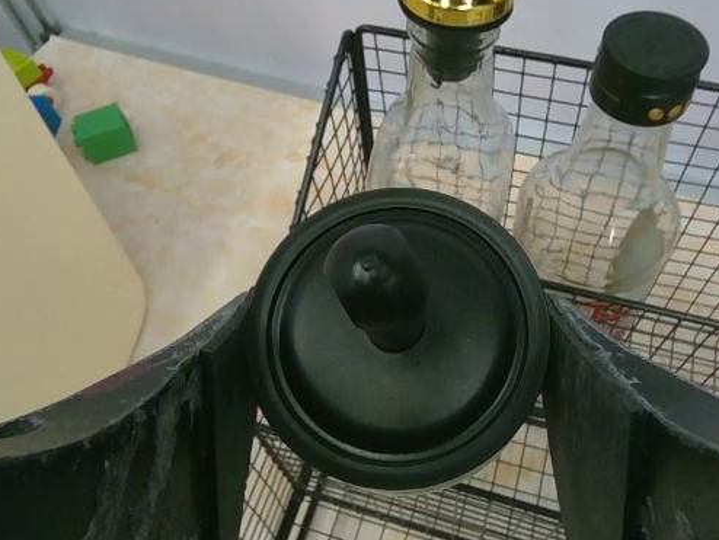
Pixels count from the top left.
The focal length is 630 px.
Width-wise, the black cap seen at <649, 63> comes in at 3.0 cm.
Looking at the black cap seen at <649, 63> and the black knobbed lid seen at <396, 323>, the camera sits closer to the black knobbed lid.
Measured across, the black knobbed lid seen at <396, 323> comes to 5.9 cm.
